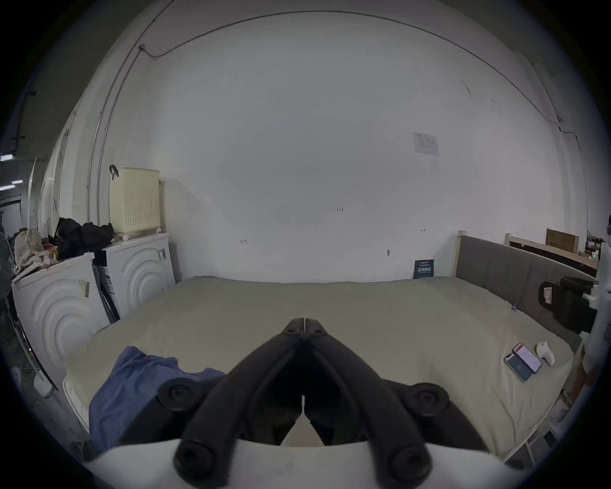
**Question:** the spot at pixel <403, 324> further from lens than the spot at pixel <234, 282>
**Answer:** nope

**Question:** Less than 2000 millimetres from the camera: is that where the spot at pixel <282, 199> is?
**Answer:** yep

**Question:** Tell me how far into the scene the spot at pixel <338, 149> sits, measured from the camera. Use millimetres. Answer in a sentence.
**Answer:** The depth is 1037 millimetres.

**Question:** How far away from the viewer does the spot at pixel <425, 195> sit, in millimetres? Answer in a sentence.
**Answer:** That's 1059 millimetres.

